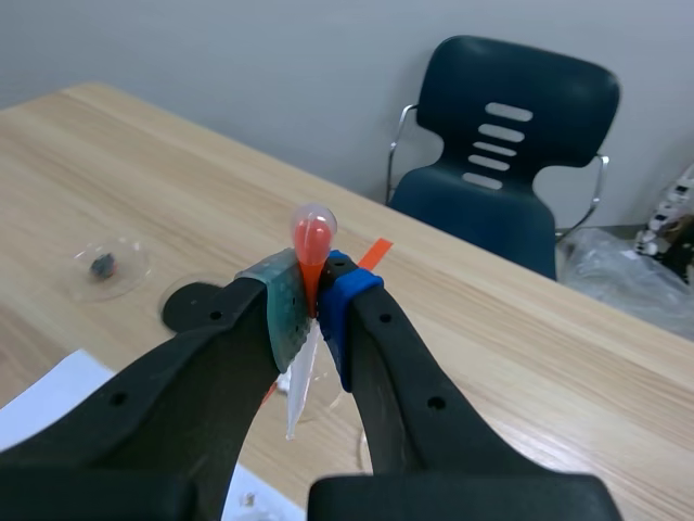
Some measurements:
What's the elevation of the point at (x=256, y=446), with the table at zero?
0.000 metres.

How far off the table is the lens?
0.386 metres.

